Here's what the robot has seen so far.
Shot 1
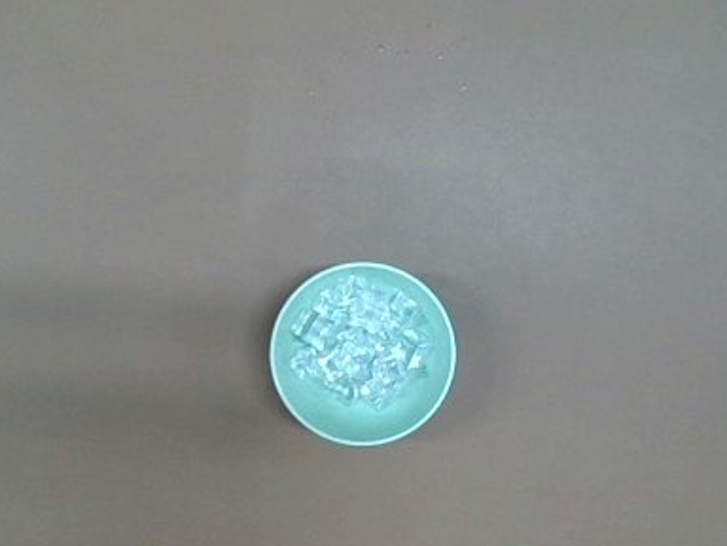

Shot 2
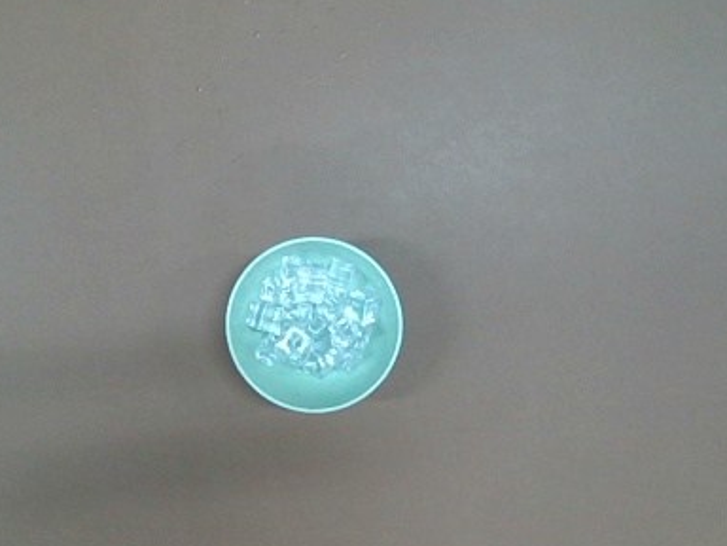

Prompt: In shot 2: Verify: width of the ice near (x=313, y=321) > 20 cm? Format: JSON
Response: {"value": false}

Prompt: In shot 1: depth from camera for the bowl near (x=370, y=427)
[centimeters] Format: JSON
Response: {"value_cm": 56.9}

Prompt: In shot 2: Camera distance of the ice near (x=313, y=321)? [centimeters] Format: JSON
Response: {"value_cm": 59.4}

